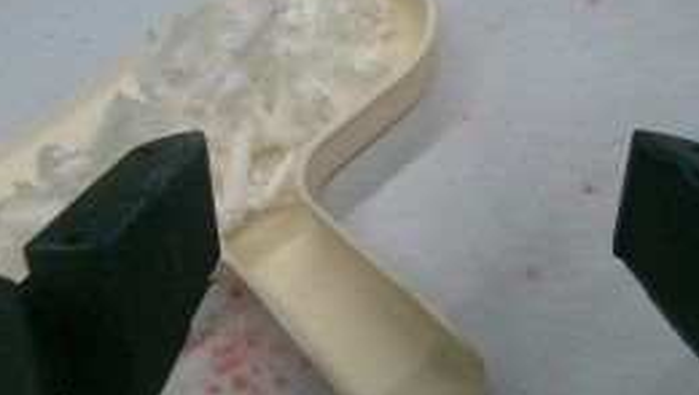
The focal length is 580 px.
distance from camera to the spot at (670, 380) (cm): 12
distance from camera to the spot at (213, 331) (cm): 15
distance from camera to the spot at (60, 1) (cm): 25
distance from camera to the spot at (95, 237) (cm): 7
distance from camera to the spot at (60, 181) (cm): 16
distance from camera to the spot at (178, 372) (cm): 15
